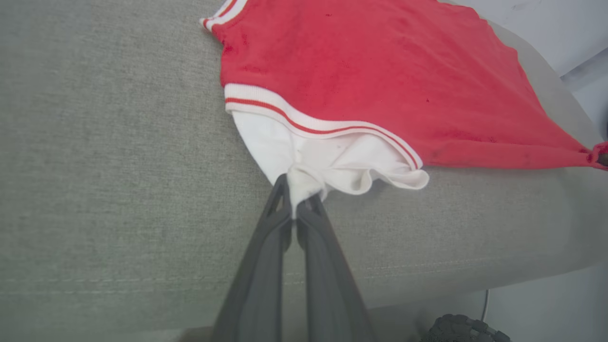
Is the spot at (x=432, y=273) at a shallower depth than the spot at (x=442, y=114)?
Yes

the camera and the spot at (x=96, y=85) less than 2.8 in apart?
No

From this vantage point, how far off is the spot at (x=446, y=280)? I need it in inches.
7.5 in

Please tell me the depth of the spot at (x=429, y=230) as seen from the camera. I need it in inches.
7.6 in

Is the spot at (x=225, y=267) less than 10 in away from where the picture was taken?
Yes

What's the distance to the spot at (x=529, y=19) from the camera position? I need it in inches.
26.3 in

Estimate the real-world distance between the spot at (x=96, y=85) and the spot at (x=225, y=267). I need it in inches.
5.4 in

